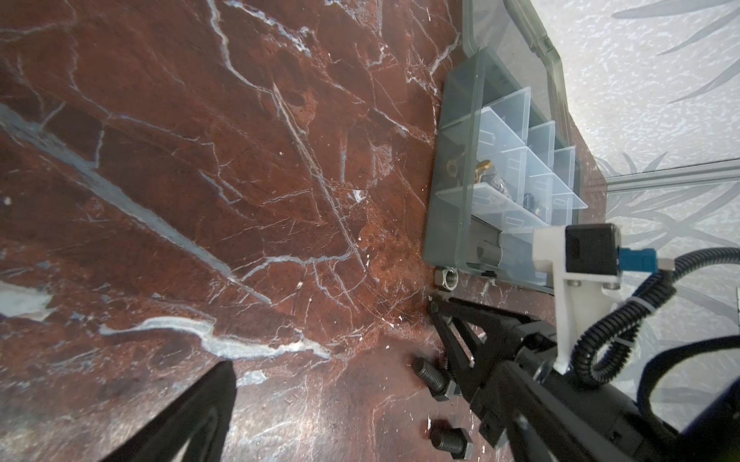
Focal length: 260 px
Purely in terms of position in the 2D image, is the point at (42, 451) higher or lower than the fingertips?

Lower.

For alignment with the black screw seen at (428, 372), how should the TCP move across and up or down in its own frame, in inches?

2.2 in right and 4.9 in down.

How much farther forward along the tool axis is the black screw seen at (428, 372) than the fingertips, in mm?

92 mm.

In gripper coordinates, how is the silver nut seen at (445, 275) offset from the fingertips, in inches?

3.1 in right, 2.6 in down and 6.0 in forward.

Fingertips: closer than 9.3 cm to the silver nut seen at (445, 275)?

No.

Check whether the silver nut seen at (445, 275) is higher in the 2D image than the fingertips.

Yes.

